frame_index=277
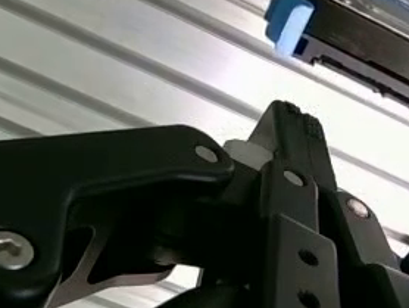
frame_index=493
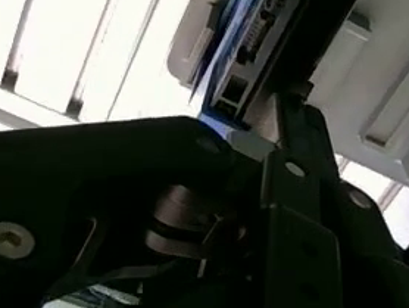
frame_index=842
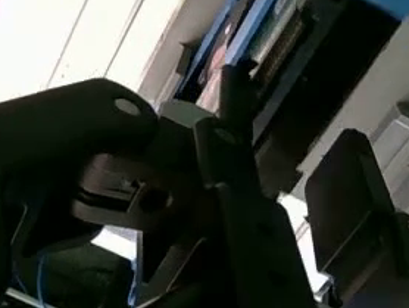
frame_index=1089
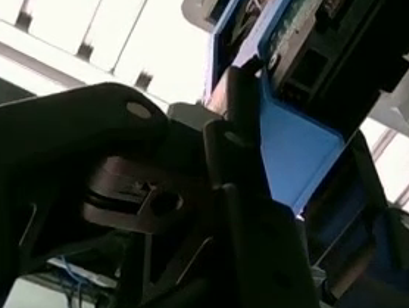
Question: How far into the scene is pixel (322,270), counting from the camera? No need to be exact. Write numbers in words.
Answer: Five inches.

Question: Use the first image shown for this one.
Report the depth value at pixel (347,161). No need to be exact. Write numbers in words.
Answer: Fifteen inches.

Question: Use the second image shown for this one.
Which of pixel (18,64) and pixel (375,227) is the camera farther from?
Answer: Pixel (18,64).

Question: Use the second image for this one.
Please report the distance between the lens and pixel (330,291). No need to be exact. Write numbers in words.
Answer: Three inches.

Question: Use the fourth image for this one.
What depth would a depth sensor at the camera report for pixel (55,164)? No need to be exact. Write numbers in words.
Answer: Four inches.

